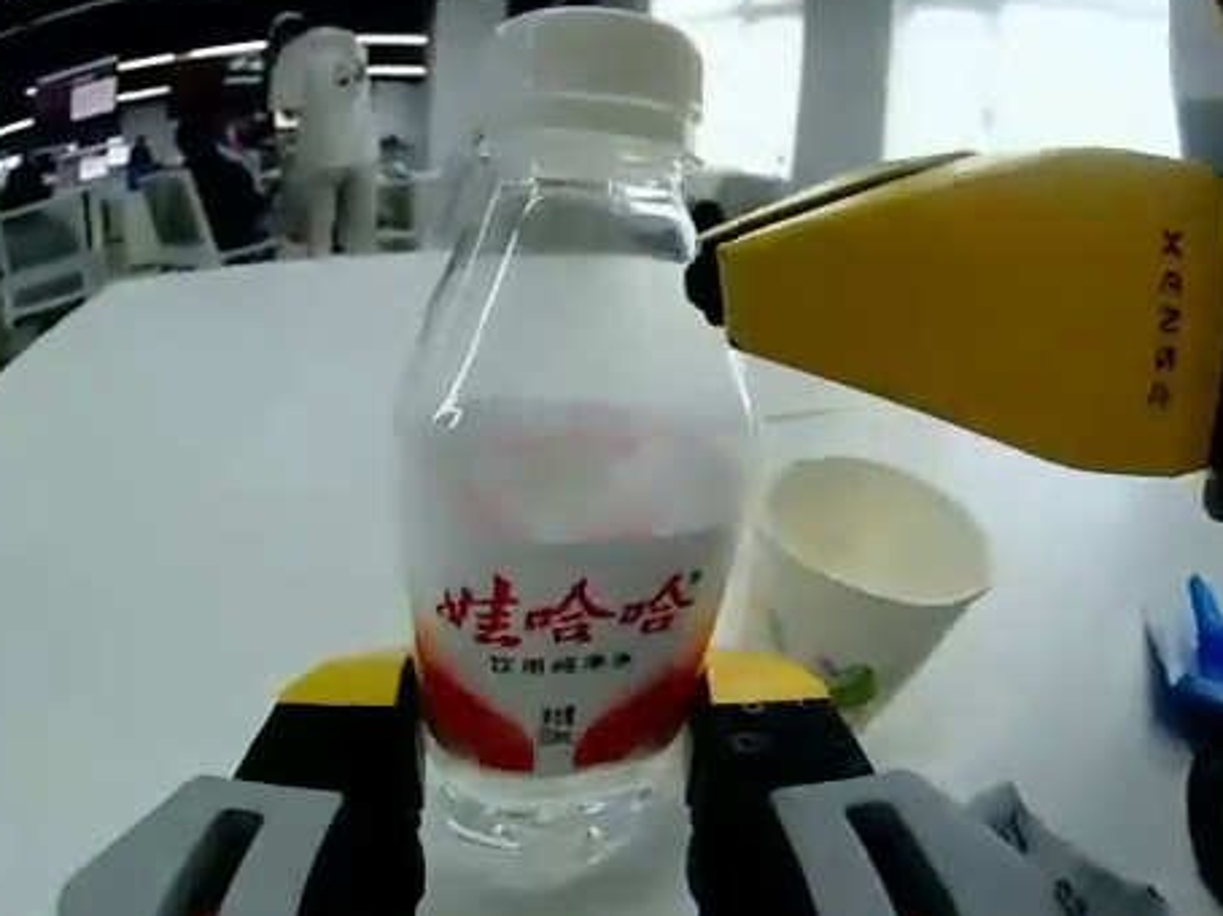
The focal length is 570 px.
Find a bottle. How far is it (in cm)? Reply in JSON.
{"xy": [572, 408], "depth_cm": 6.6}
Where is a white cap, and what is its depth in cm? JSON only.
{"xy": [572, 68], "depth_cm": 6.0}
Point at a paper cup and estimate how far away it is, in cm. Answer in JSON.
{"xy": [871, 561], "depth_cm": 14.4}
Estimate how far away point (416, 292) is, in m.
0.610
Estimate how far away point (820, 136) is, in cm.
258.6
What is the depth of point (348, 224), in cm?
245.4
